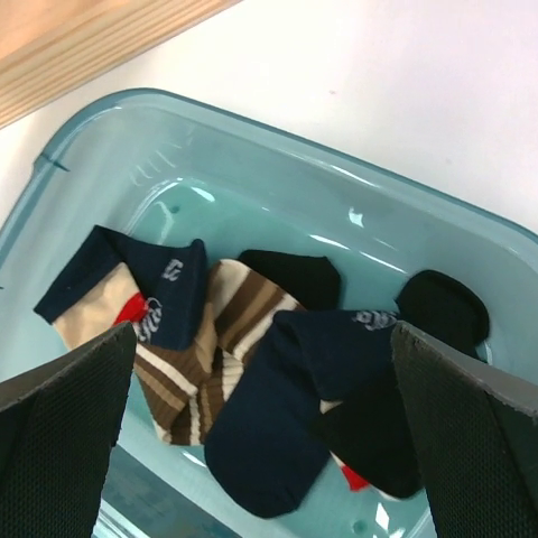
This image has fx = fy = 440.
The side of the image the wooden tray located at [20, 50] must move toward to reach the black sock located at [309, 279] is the right.
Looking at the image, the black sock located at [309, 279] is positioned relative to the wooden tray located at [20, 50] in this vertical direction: down.
